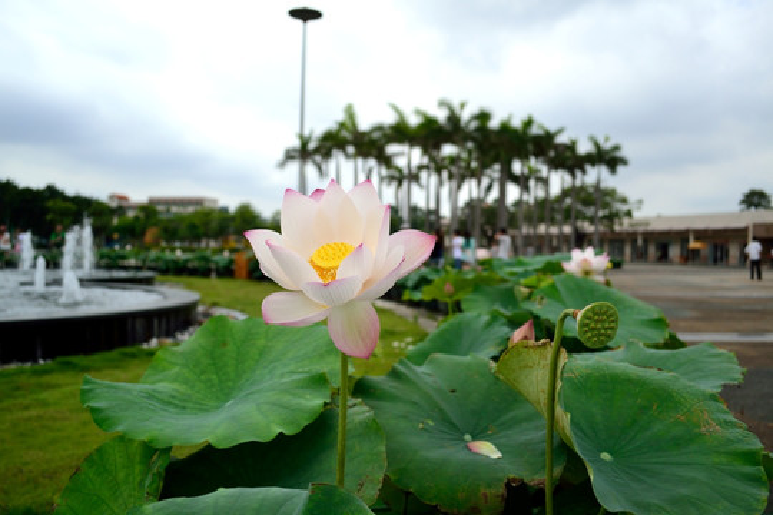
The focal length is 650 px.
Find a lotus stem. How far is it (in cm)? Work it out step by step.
Pixel: (342, 419)
Endpoints: (339, 487), (344, 354)
Span in the image = sqrt((344 - 339)^2 + (487 - 354)^2) = 133 px
Physical span: about 16.8 cm
Depth = focal length * physical span / span in the image = 650 * 16.8 / 133 = 82.1 cm
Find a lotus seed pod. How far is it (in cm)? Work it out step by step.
Pixel: (597, 324)
Endpoints: (587, 345), (607, 302)
Span in the image = sqrt((607 - 587)^2 + (345 - 302)^2) = 47 px
Physical span: about 5.5 cm
Depth = focal length * physical span / span in the image = 650 * 5.5 / 47 = 76.1 cm
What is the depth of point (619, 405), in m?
1.057
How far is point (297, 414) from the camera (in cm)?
100.0
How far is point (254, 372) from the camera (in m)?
1.226
